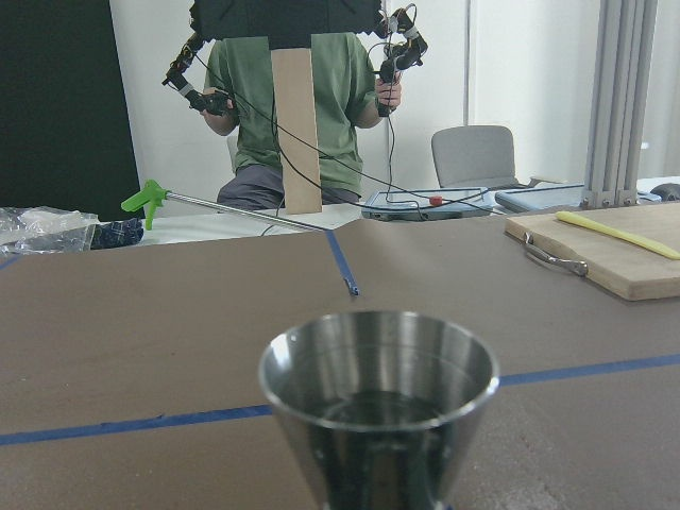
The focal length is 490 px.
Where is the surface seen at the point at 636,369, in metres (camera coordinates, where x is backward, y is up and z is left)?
(-0.301, -0.068, -0.181)

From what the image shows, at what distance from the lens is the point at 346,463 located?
0.371 feet

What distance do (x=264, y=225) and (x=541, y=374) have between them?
93.9 cm

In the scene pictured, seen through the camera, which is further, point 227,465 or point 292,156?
point 292,156

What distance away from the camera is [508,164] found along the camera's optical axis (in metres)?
2.380

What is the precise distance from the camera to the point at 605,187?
2.202 feet

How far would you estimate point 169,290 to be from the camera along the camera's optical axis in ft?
1.592

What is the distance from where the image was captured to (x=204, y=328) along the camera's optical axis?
1.294 ft

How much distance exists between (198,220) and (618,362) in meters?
1.113

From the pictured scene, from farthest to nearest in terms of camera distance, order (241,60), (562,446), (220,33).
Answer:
(241,60) → (220,33) → (562,446)

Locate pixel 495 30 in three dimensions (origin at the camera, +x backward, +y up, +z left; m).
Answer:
(-2.499, 1.153, -0.786)

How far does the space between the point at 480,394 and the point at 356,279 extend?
1.225 ft

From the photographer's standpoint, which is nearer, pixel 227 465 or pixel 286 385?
pixel 286 385

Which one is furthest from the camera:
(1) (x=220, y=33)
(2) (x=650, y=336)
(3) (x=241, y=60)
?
(3) (x=241, y=60)

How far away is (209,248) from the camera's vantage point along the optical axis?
2.034 ft

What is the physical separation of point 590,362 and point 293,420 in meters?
0.262

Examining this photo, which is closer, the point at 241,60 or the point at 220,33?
the point at 220,33

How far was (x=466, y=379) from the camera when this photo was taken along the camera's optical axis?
0.109 meters

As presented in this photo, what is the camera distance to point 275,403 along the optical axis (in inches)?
4.27

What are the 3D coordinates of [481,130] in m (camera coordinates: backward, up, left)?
(-2.306, 0.596, -0.659)

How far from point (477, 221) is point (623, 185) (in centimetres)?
20.7

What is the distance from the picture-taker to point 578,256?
1.510 ft

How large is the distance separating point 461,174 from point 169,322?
205.2 cm
